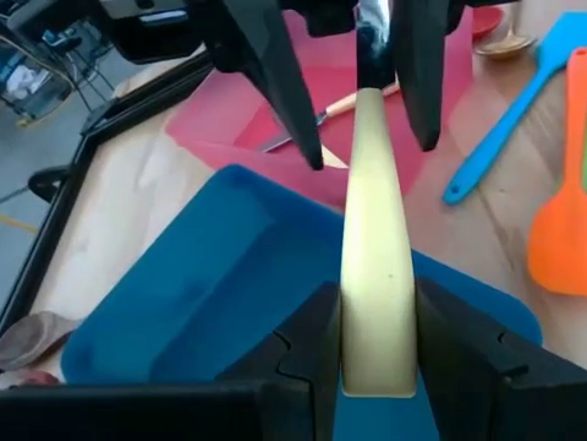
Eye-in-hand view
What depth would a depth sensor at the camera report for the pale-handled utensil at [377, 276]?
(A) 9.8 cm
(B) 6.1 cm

(A)

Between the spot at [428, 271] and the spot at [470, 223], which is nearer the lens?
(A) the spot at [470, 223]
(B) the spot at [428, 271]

(B)

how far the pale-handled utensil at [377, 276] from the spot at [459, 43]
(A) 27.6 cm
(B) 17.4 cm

(A)

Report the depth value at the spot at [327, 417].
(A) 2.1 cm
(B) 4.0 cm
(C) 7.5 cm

(C)

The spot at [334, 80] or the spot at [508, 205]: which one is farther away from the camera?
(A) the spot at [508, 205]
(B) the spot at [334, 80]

(B)

